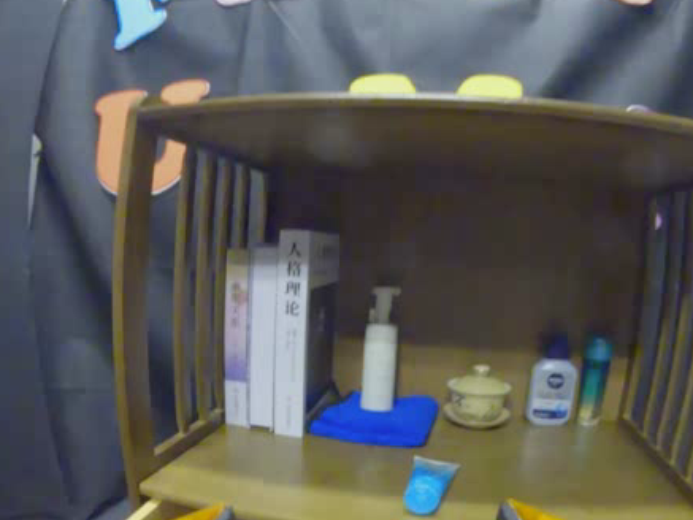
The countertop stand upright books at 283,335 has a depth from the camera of 56 cm.
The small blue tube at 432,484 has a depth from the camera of 39 cm.
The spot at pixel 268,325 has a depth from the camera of 57 cm.
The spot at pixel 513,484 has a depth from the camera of 44 cm.
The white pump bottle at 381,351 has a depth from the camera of 65 cm.
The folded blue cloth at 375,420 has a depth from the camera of 57 cm.
